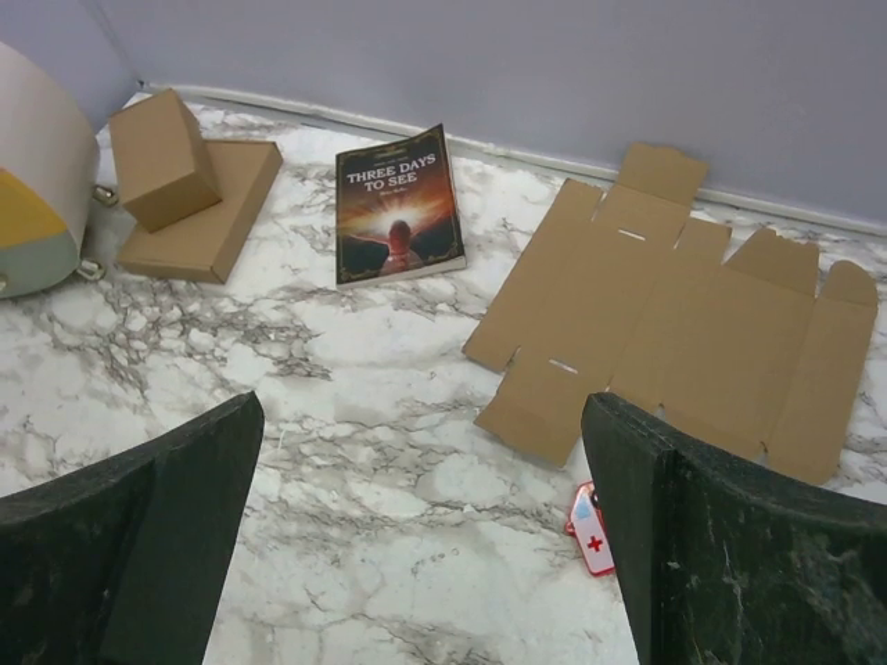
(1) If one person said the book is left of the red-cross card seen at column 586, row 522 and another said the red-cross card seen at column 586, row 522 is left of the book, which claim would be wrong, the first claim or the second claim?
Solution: the second claim
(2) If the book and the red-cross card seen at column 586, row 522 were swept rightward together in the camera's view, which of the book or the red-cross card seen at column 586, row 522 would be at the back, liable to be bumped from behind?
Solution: the book
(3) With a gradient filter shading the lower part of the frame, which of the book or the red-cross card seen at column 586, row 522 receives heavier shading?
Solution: the red-cross card
